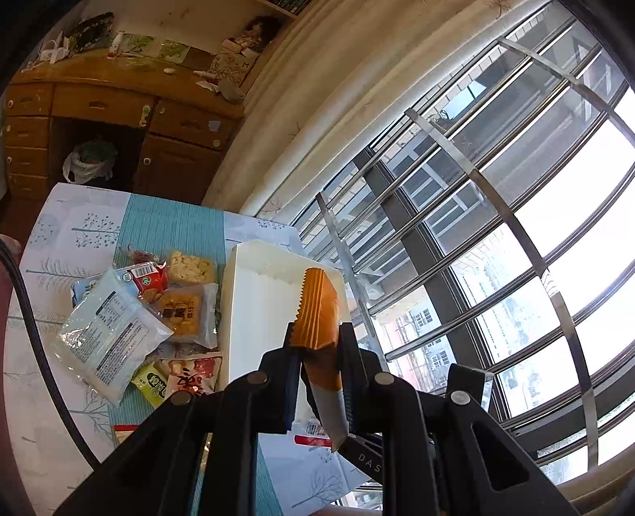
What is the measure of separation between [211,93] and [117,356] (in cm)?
105.7

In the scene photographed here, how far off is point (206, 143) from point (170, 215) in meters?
0.554

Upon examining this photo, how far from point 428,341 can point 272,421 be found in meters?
0.523

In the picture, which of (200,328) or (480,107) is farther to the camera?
(480,107)

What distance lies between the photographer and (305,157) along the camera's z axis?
0.541 metres

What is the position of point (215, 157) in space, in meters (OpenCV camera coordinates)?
(-0.435, -0.435, 0.949)

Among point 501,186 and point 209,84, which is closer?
point 501,186

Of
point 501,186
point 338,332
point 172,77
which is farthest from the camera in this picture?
point 172,77

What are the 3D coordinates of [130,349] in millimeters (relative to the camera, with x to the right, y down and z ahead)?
(-269, 128, 268)

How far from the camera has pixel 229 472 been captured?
0.123ft

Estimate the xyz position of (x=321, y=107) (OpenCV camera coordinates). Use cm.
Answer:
(0.8, -32.1, 46.4)

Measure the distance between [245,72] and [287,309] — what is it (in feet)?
3.944

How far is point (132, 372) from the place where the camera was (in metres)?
0.253

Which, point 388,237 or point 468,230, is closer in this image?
point 468,230

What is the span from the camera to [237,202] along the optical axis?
65.0cm

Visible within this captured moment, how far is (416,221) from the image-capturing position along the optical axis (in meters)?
0.572

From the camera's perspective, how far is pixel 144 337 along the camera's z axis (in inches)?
11.35

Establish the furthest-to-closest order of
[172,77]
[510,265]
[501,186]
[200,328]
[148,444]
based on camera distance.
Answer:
[172,77] → [501,186] → [510,265] → [200,328] → [148,444]

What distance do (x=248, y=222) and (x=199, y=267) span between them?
0.803 feet

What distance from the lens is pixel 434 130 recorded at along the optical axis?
1.743 ft

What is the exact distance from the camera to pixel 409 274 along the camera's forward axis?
55.1 centimetres

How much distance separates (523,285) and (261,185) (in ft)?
2.140

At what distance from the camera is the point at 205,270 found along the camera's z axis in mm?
438
